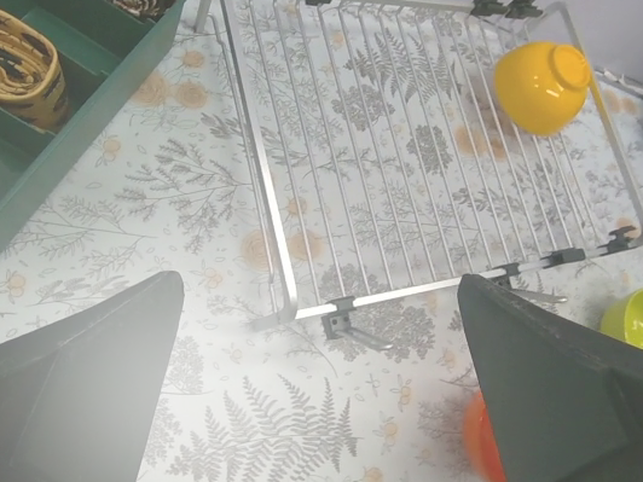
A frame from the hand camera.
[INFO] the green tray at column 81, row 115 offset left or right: left by 0.164 meters
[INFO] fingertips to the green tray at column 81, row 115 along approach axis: 0.179 meters
